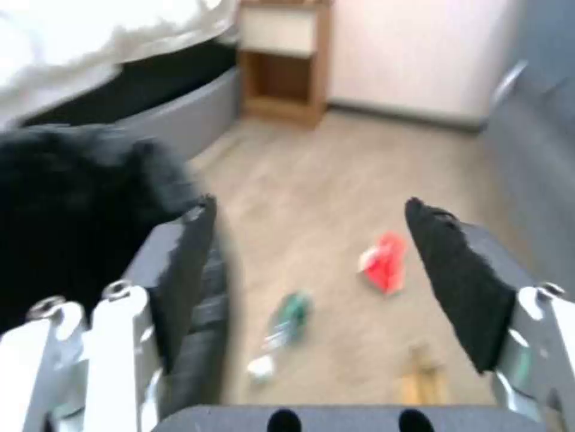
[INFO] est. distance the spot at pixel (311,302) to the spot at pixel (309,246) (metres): 0.174
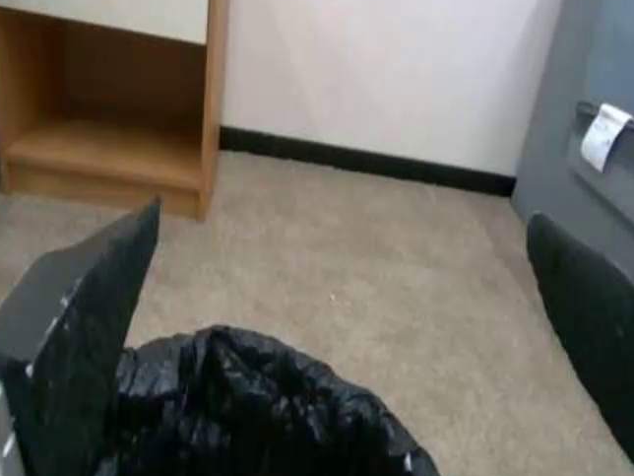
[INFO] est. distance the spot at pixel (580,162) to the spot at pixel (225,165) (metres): 0.801
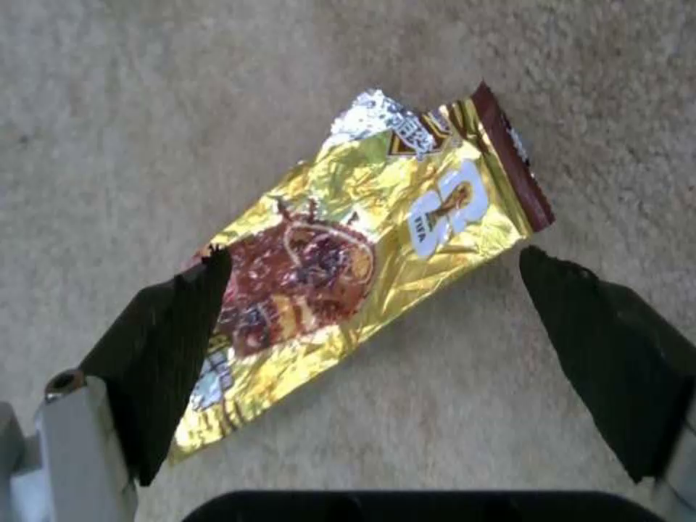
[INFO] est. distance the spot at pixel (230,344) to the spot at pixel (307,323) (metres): 0.045
